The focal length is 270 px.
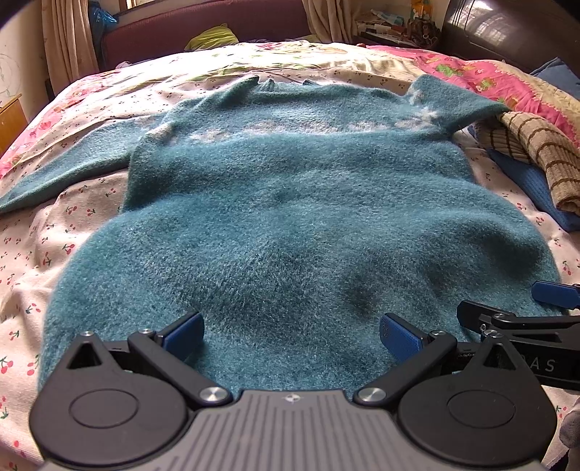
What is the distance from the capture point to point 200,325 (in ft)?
0.467

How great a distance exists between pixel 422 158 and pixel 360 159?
0.276 ft

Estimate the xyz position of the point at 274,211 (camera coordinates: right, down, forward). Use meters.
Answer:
(-0.015, -0.034, 0.224)

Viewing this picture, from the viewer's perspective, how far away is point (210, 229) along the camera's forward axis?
21.1 centimetres

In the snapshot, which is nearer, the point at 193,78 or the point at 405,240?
the point at 405,240

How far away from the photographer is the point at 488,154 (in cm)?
33.9

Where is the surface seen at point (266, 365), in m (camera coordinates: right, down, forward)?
(-0.014, 0.064, 0.143)

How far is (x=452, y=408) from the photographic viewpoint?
4.6 centimetres

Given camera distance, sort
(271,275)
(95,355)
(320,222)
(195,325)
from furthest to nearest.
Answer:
(320,222), (271,275), (195,325), (95,355)

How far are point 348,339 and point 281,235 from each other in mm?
91

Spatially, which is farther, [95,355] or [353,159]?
[353,159]

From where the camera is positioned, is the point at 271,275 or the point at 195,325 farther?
the point at 271,275

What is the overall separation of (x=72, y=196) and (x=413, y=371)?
369 millimetres

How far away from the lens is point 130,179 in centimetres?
24.7

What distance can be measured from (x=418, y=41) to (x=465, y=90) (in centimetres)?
124.0

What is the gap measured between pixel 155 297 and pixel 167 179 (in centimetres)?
15.0

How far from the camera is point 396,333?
124mm

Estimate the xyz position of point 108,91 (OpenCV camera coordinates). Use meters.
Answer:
(-0.506, -0.442, 0.515)

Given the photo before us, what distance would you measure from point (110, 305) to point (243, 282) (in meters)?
0.088

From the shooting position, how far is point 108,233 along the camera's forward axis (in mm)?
174

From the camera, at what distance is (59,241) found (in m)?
0.201

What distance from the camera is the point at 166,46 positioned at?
4.647 ft

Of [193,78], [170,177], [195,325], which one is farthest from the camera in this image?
[193,78]
